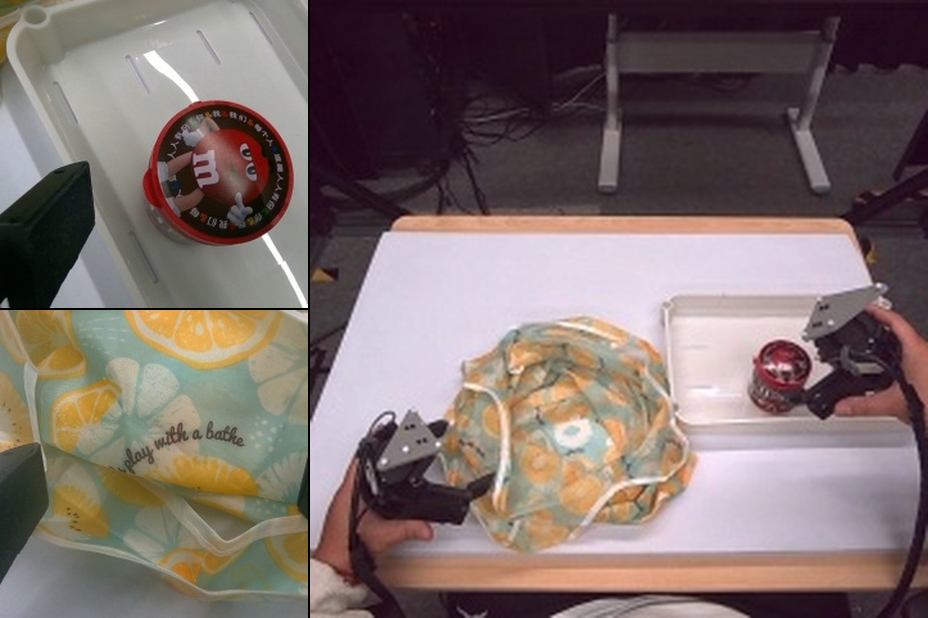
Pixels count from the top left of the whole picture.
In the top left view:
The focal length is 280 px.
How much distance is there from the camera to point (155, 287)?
17.2 centimetres

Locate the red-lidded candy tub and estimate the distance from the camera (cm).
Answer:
(221, 171), 11.4 cm

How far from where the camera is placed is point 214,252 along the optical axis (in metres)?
0.18

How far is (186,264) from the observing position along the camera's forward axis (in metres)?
0.18

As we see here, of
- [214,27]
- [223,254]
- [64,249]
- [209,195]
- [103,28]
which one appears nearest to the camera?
[64,249]

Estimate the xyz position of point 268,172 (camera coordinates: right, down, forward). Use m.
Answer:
(0.050, 0.008, 0.117)

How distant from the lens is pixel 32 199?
0.07m

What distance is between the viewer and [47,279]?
0.07 meters

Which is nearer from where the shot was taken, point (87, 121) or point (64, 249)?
point (64, 249)

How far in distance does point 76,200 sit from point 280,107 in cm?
18.7

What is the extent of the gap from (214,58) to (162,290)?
0.570 ft

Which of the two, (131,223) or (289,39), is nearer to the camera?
(131,223)

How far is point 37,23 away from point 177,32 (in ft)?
0.33

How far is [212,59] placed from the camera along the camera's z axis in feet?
0.72

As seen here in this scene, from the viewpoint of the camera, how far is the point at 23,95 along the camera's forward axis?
19.9 centimetres

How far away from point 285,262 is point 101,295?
4.80 inches

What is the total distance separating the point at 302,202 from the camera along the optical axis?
0.20m

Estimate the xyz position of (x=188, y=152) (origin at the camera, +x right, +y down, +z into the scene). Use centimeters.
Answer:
(1.4, -0.1, 11.7)
